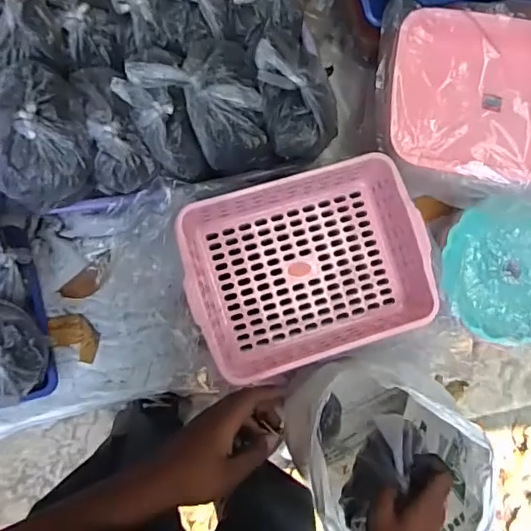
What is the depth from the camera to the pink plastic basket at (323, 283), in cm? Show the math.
Edges: (186, 301), (427, 234)
Real span parallel to the image plane: about 33.8 cm
Apparent span = sqrt((427 - 186)^2 + (301 - 234)^2) = 250 px
Focal length: about 530 px
Depth = focal length * real span / apparent span = 530 * 33.8 / 250 = 71.7 cm
